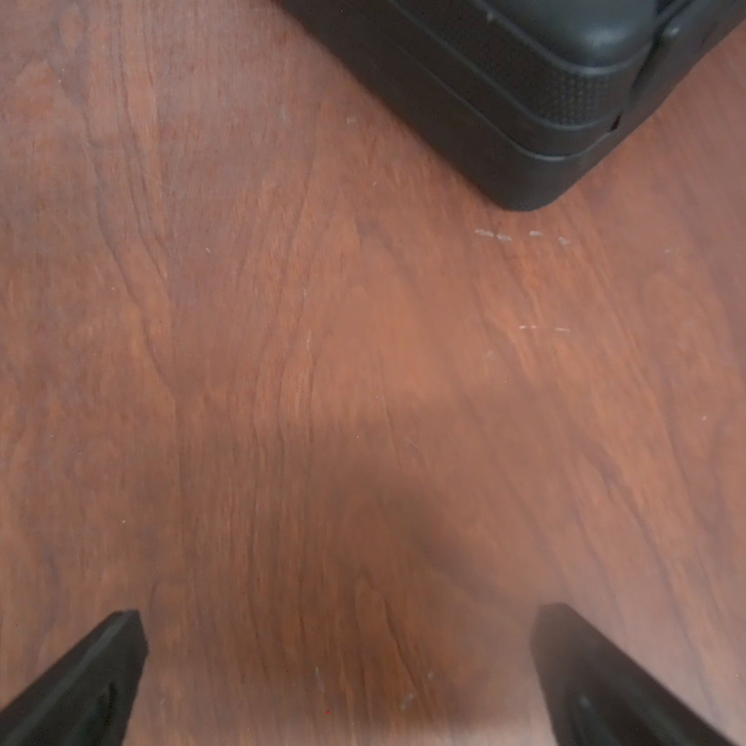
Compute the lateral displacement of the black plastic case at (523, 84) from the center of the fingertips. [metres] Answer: Estimate: 0.047 m right.
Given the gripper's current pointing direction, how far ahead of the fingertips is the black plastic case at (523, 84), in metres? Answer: Around 0.069 m to go.
